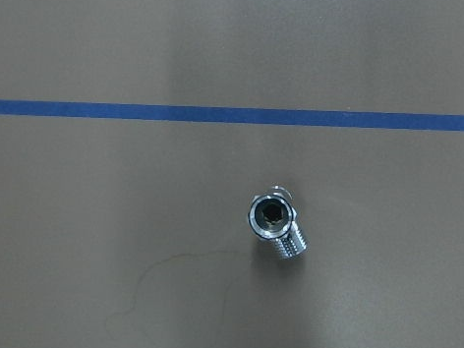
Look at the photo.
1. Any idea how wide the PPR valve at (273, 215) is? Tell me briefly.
About 0.9 inches, judging by the image.
